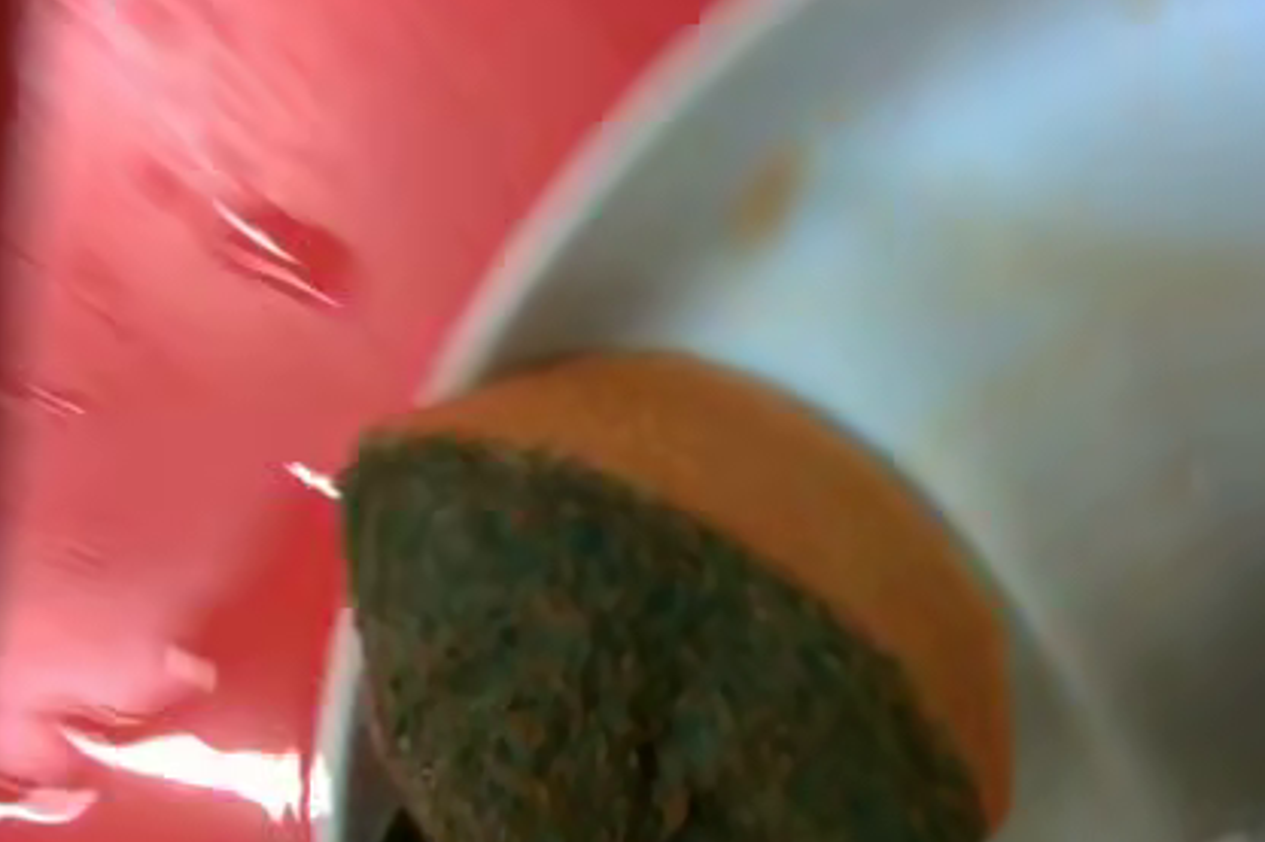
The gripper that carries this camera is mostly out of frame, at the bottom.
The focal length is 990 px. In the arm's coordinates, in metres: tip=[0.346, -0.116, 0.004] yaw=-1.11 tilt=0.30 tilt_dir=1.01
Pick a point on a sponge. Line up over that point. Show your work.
Sponge: at (658, 685)
Spot straight below the gripper: (510, 778)
Offset right in the picture ≈ 0.015 m
Offset up in the picture ≈ 0.024 m
Picture right, in the arm's axes = (cos(yaw), sin(yaw)) = (cos(-1.11), sin(-1.11)) = (0.445, -0.896)
Picture up, in the arm's axes = (-sin(yaw), cos(yaw)) = (0.896, 0.445)
Move = offset right * picture right + offset up * picture up = 0.015 * (0.445, -0.896) + 0.024 * (0.896, 0.445) = (0.028, -0.003) m
Target = tip + move = (0.346, -0.116) + (0.028, -0.003) = (0.374, -0.119) m
Distance to move = sqrt(0.028^2 + (-0.003)^2) = 0.028 m
Already lined up (within 0.02 m)? 0.028 >= 0.02, so no
